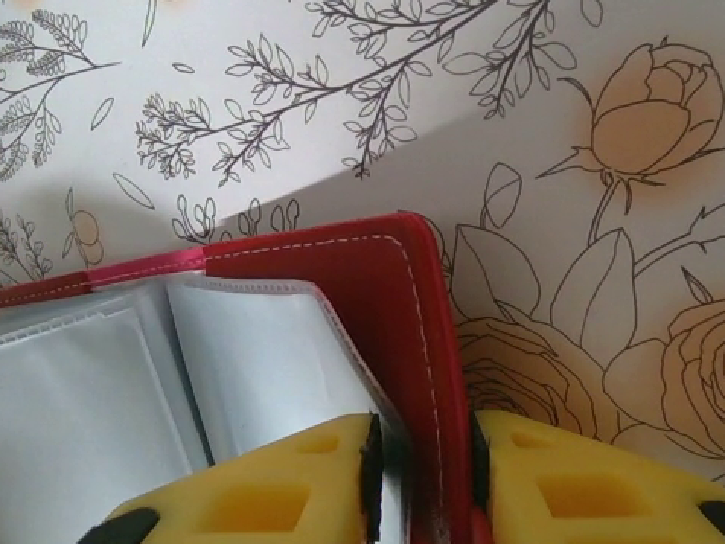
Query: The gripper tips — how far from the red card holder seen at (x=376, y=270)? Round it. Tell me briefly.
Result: Measured from the fingertips, the red card holder seen at (x=376, y=270) is 3 cm away.
